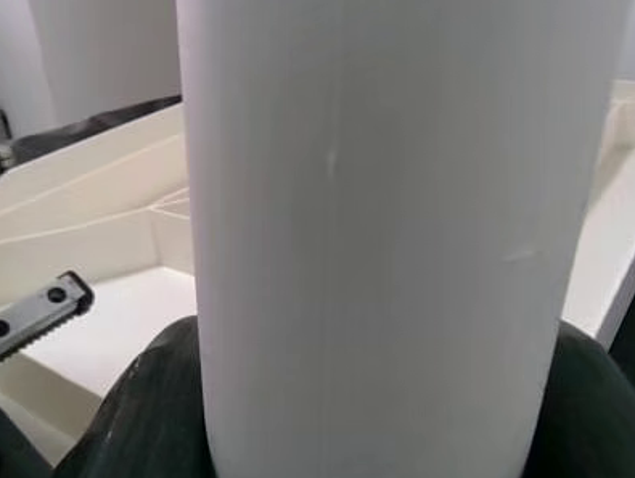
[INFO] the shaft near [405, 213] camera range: 0.05 metres
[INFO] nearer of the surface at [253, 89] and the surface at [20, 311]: the surface at [253, 89]
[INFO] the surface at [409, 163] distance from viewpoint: 0.05 metres
